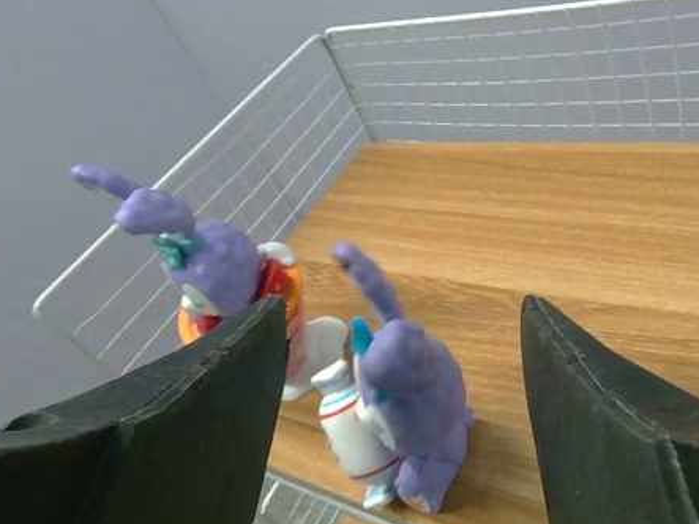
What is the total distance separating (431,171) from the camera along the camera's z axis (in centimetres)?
31.7

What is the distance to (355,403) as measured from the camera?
7.25 inches

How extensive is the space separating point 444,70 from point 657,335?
0.561 feet

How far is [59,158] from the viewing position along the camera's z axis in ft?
2.085

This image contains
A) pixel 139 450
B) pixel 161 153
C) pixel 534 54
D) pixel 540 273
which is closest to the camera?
pixel 139 450

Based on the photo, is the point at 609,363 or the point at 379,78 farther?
the point at 379,78

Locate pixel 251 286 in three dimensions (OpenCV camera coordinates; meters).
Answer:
(-0.032, 0.008, 0.210)

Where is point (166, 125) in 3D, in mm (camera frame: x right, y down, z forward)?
(-203, -153, 715)

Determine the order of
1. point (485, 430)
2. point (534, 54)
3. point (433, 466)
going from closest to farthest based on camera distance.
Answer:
1. point (433, 466)
2. point (485, 430)
3. point (534, 54)

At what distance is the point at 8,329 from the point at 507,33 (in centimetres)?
55.0

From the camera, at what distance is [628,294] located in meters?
0.211

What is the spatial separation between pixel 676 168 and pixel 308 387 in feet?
0.574

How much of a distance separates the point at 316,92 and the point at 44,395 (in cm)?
48.1

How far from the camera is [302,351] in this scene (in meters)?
0.237

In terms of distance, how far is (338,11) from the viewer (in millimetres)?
551

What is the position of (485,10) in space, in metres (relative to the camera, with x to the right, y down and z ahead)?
(0.105, -0.196, 0.465)

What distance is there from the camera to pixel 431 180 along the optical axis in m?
0.311

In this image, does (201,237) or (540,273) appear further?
(540,273)

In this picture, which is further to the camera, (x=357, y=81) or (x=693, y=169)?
(x=357, y=81)

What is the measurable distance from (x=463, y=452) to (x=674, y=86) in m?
0.173

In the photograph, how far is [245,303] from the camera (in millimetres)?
211

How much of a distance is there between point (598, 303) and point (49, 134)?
575mm

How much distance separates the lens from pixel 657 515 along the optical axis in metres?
0.057
